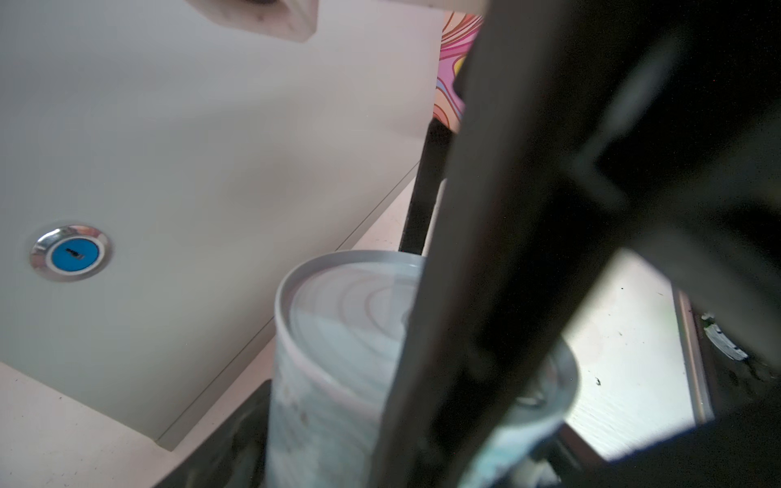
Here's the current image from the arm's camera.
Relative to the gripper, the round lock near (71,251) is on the left.
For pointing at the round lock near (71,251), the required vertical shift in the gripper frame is up.
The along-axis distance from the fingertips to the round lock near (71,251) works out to 5.3 centimeters.
